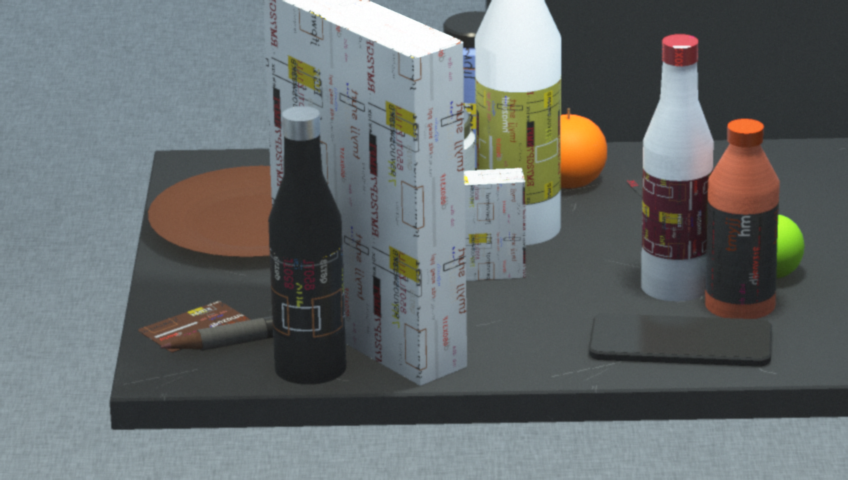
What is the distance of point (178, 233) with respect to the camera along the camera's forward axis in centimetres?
278.9

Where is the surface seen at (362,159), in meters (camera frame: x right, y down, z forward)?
(-0.050, -0.066, 2.513)

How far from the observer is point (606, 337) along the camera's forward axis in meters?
2.599

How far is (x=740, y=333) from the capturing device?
2601 mm

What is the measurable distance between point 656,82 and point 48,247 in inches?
38.09

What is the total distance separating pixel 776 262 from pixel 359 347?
36.6 cm

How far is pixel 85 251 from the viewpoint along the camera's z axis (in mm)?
4611

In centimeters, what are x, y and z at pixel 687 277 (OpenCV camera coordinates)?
(22.8, 3.2, 266.7)

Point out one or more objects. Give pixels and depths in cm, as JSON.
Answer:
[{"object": "phone", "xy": [681, 339], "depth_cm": 259.4}]

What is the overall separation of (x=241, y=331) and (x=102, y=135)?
95.75 inches

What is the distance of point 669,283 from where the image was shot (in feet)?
8.758

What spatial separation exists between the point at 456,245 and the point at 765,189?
27.6 centimetres

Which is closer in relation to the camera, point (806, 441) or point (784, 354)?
point (784, 354)

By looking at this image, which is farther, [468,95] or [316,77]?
[468,95]

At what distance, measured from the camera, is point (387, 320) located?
255.3 cm

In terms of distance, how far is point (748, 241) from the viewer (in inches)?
102.71

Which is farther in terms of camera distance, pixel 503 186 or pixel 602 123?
pixel 602 123

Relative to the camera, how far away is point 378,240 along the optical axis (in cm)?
252.9
